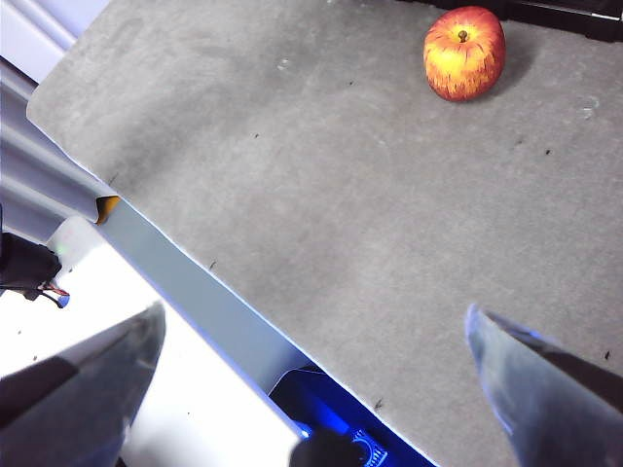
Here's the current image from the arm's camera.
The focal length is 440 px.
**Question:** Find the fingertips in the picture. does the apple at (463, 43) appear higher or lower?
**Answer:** higher

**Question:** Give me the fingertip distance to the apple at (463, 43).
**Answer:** 31.5 cm

